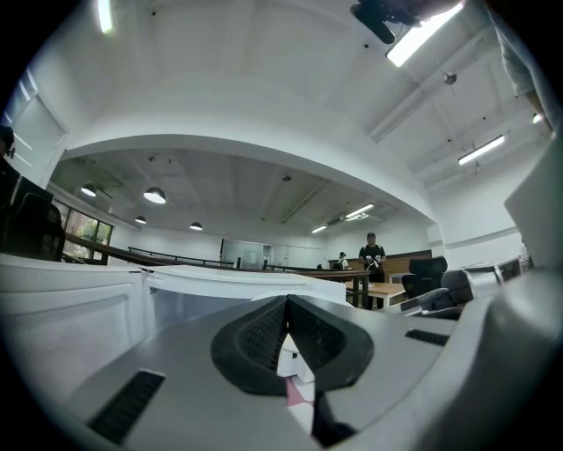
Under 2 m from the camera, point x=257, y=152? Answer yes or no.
yes
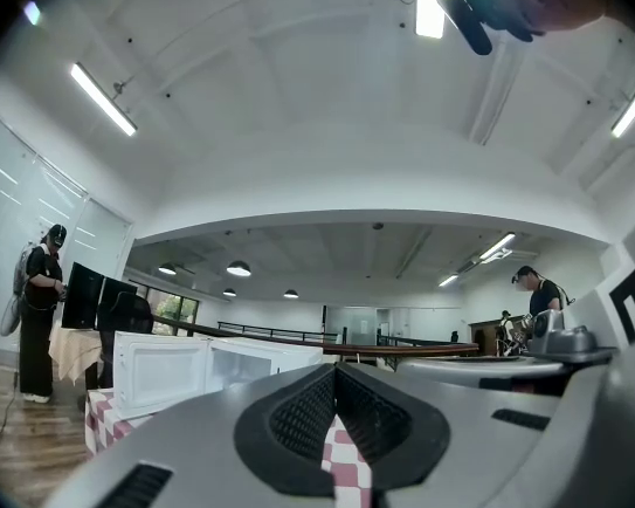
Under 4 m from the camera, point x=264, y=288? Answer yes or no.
no
